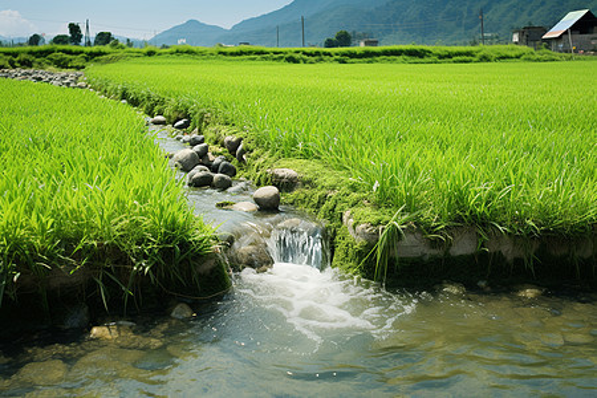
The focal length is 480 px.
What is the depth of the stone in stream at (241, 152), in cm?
571.5
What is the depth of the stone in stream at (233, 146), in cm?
599.2
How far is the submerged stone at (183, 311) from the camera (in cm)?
260.7
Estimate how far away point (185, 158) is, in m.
5.539
